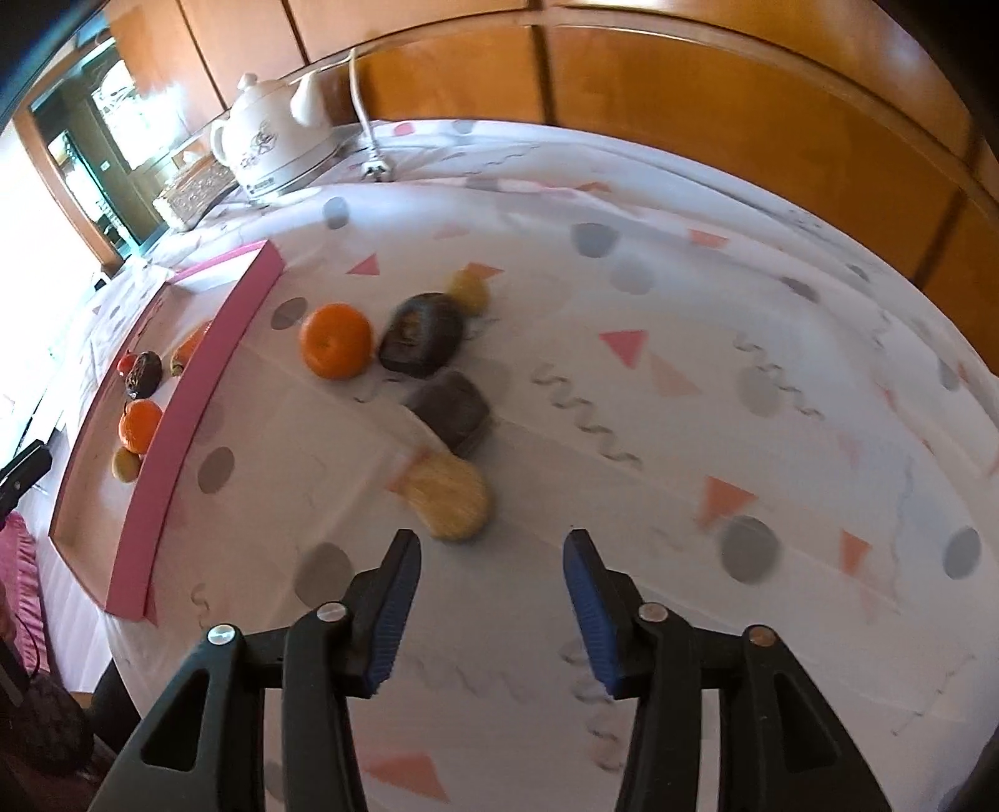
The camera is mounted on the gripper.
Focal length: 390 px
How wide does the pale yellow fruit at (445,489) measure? I'd put it at 1.1 inches.
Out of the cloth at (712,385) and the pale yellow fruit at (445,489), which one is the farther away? Probably the cloth.
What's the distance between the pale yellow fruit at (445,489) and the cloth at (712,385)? 5.6 inches or so.
